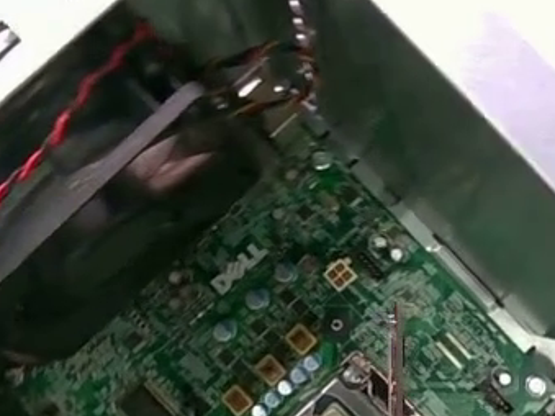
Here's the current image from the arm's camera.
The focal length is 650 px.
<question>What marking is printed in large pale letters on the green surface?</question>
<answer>The word "DELL" is printed in large pale letters.</answer>
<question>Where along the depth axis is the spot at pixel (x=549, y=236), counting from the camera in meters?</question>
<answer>The camera is 0.157 m from the spot at pixel (x=549, y=236).</answer>
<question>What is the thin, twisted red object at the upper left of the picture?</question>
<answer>Wire</answer>
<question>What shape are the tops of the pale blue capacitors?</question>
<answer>Round</answer>
